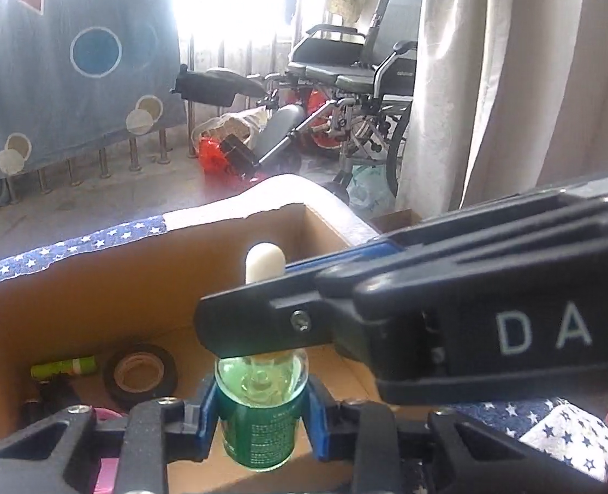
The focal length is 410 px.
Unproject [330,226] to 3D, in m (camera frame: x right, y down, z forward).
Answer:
(0.024, -0.019, 0.369)

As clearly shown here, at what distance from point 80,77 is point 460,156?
1439mm

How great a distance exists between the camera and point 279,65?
6.410ft

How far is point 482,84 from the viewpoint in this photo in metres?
0.920

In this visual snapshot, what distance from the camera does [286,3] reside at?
5.803 ft

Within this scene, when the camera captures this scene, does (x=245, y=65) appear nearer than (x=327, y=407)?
No

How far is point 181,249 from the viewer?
340mm

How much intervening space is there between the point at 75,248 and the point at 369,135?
115.0 centimetres

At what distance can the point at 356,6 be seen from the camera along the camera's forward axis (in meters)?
1.879

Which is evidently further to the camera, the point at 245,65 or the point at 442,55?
the point at 245,65

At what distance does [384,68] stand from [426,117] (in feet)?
0.830

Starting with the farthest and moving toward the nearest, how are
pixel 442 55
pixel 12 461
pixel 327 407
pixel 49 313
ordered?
1. pixel 442 55
2. pixel 49 313
3. pixel 327 407
4. pixel 12 461

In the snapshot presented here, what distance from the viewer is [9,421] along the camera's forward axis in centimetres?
22.6

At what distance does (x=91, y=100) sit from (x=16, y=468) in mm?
1745

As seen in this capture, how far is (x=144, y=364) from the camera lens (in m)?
0.341

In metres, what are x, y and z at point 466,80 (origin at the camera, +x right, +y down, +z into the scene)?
(0.455, -0.461, 0.991)

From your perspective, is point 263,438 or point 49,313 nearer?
point 263,438

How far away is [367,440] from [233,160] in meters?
1.179

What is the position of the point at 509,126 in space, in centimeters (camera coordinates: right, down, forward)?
(55.8, -33.1, 96.2)

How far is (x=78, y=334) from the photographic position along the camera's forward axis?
1.055 ft

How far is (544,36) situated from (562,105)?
0.628 feet

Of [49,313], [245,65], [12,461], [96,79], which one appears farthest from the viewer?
[245,65]

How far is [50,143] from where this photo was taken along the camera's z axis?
142.3cm
